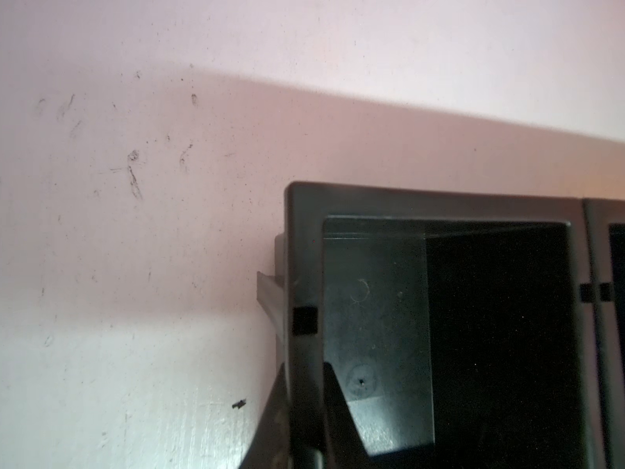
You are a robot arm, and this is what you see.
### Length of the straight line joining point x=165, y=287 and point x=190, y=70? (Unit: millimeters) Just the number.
110

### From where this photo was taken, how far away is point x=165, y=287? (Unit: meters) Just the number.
0.130

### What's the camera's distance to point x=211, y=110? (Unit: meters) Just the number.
0.142

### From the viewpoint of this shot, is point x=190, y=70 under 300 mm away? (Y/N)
Y

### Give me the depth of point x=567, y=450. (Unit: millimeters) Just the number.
112

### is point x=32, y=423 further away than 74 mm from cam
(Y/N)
Y

